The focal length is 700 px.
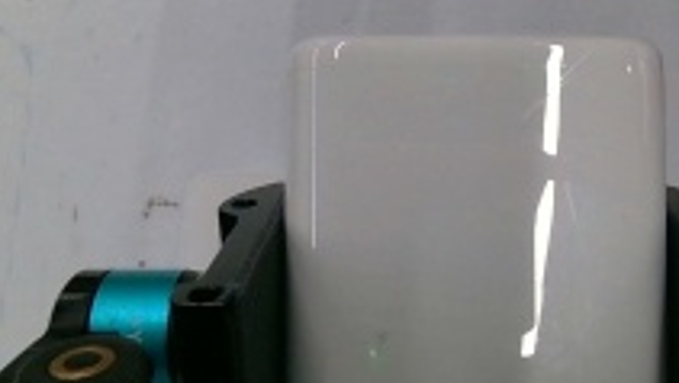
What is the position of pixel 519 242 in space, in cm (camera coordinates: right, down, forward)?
(1.9, 0.6, 7.3)

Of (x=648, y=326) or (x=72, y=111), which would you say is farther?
(x=72, y=111)

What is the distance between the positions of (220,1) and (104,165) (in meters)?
0.083

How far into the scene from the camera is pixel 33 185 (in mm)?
292

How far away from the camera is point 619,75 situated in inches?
2.93

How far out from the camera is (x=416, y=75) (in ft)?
0.254

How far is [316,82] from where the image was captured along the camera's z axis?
0.259 feet

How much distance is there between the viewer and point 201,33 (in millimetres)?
298

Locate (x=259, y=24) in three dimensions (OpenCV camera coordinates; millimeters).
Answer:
(-32, -68, 295)

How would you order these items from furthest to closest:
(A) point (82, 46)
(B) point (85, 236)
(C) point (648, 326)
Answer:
(A) point (82, 46), (B) point (85, 236), (C) point (648, 326)

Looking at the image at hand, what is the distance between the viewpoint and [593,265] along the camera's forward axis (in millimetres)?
72

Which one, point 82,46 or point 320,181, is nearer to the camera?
point 320,181

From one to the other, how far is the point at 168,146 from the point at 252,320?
0.755ft

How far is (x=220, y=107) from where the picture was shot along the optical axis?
0.945 feet

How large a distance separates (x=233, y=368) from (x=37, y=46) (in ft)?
0.926

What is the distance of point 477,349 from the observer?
0.238 feet

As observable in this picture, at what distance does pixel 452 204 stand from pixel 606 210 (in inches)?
0.65

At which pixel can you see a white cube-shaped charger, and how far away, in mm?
(471, 262), 73 mm
